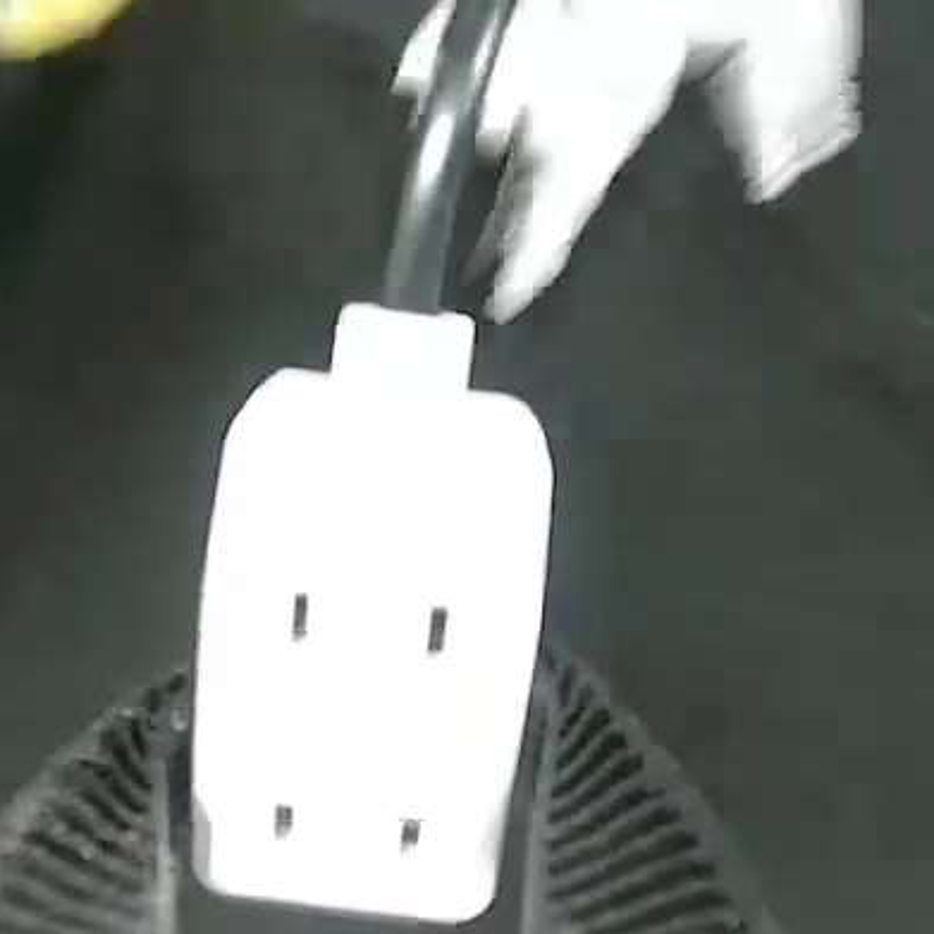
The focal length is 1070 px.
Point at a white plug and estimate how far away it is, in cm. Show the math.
Location: (373, 591)
Opposite edges: (204, 592), (539, 628)
Apparent size = sqrt((539 - 204)**2 + (628 - 592)**2) = 337 px
True size ~ 3.5 cm
Distance = focal length * true size / apparent size = 1070 * 3.5 / 337 = 11.1 cm
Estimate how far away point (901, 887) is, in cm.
32.1
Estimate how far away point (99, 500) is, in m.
0.259
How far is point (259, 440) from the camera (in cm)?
11.2
